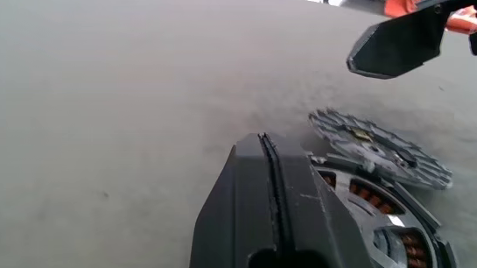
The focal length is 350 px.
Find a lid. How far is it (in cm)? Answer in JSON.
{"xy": [386, 156], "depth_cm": 20.7}
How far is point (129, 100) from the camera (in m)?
0.263
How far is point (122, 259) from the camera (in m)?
0.152
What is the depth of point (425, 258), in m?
0.149
